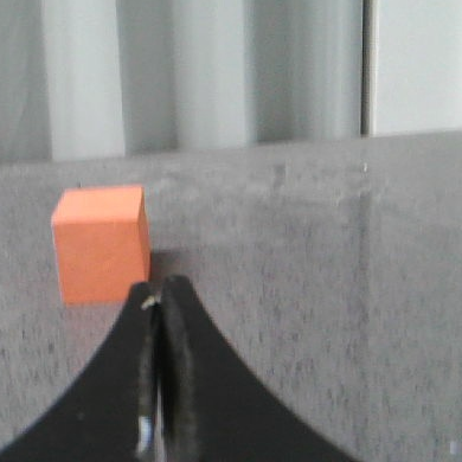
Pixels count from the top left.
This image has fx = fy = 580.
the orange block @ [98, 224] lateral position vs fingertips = 4.4 cm left
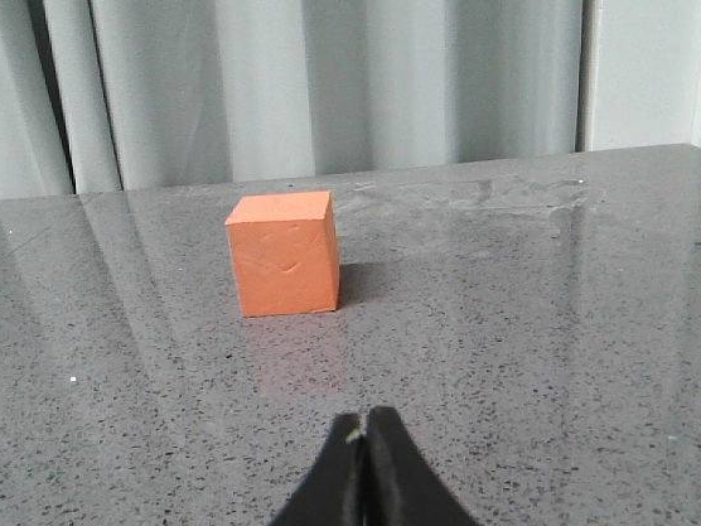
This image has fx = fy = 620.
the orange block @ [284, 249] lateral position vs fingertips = 5.2 cm left
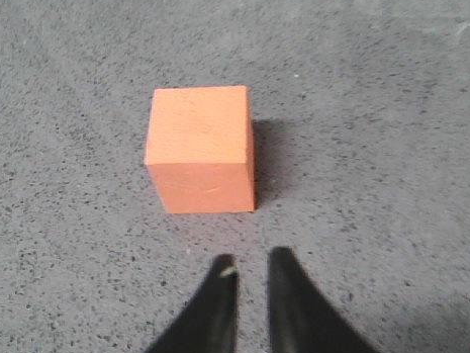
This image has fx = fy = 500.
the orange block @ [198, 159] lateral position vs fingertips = 3.4 cm left
